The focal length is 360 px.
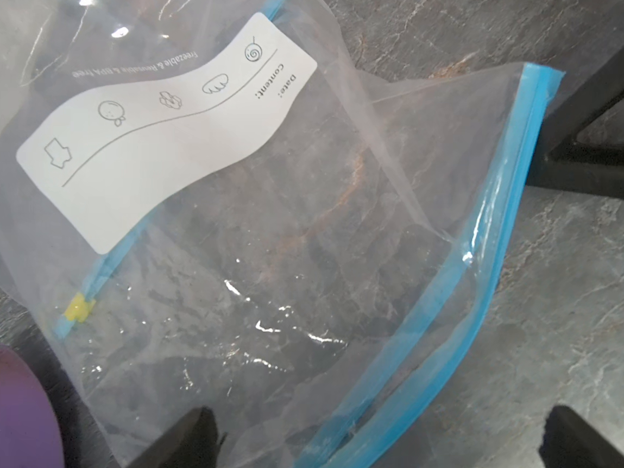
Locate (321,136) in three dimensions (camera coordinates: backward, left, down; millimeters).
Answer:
(-219, -8, -55)

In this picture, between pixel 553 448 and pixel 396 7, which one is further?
pixel 396 7

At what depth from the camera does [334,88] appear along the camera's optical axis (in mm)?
227

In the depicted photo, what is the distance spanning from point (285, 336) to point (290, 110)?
0.125 m

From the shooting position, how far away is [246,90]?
0.237 meters

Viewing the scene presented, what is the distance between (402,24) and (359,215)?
0.125 metres

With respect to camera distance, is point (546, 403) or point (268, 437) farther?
point (268, 437)

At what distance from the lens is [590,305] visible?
16.2cm

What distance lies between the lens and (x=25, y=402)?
22.4 centimetres

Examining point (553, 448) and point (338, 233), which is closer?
point (553, 448)

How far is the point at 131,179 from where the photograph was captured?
19.9cm

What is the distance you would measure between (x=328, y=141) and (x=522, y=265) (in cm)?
12.6

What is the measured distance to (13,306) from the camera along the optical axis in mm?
259

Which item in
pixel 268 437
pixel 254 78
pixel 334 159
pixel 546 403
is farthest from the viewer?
pixel 254 78

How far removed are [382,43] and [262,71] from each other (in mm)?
79

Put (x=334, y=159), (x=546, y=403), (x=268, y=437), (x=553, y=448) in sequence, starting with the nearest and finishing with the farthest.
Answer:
1. (x=553, y=448)
2. (x=546, y=403)
3. (x=268, y=437)
4. (x=334, y=159)

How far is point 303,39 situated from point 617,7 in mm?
195

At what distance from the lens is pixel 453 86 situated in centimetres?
20.7

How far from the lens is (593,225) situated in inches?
6.64

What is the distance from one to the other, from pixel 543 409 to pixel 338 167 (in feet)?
0.509

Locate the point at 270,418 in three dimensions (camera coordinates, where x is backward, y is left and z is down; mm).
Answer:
(-195, 19, 87)

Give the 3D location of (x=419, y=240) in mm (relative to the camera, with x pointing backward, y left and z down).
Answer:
(-190, -59, 3)

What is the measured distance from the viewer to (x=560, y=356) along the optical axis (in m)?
0.161
